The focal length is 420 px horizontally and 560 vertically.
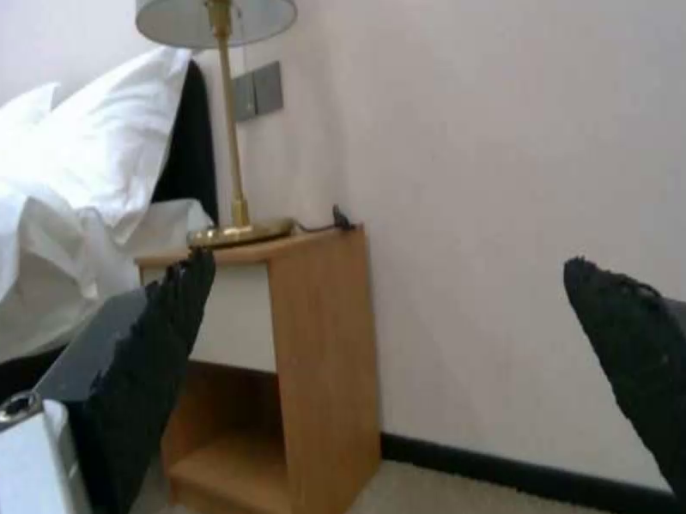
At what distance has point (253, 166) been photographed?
1174 mm

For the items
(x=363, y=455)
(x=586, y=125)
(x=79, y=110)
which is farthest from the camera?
(x=79, y=110)

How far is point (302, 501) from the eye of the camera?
29.90 inches

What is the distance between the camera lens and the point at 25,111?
143.7cm

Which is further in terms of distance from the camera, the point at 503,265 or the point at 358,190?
the point at 358,190

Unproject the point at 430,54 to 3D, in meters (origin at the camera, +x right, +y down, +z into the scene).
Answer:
(0.182, -0.314, 0.867)

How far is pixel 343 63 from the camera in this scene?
987 millimetres

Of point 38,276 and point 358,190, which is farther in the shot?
point 358,190

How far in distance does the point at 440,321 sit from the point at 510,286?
159 mm

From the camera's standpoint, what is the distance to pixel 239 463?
93.4 cm

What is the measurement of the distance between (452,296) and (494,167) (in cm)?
21.7

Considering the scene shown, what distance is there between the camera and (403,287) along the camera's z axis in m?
0.953

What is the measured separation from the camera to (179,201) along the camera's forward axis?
3.809 feet

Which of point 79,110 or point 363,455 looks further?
point 79,110

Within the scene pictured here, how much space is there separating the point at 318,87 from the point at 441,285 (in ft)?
1.532

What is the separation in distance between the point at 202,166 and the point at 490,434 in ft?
3.067

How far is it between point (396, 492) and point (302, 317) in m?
0.372

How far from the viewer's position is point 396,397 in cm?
98.6

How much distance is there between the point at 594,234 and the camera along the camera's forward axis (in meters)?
0.731

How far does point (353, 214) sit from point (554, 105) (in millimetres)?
459

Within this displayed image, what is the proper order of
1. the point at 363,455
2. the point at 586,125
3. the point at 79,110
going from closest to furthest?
the point at 586,125 → the point at 363,455 → the point at 79,110

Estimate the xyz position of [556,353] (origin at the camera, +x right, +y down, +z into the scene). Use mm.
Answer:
(407, 139, 784)

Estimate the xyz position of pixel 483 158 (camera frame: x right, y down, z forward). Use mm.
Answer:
(280, -146, 827)
